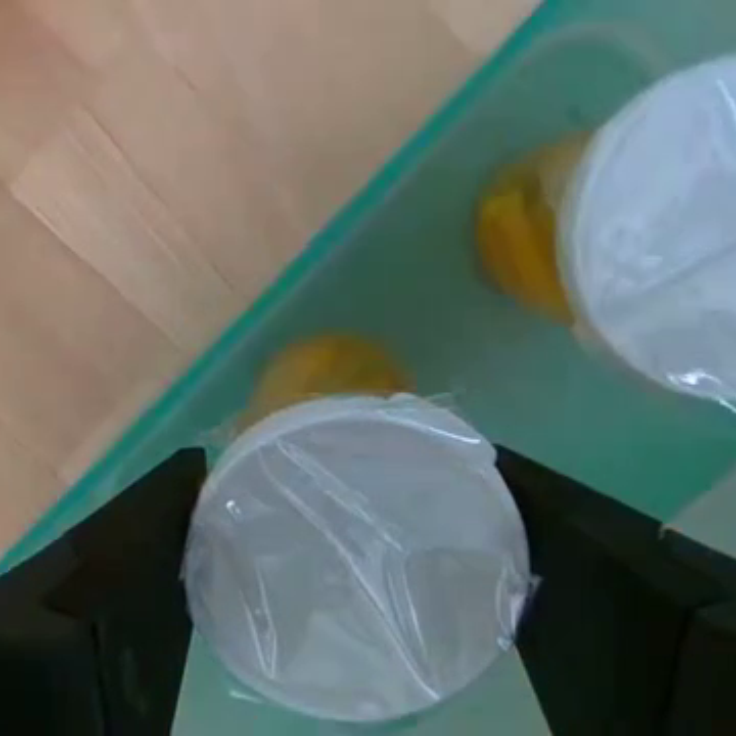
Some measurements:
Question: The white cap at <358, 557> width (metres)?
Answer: 0.044 m.

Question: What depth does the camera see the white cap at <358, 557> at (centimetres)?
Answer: 8.4 cm.

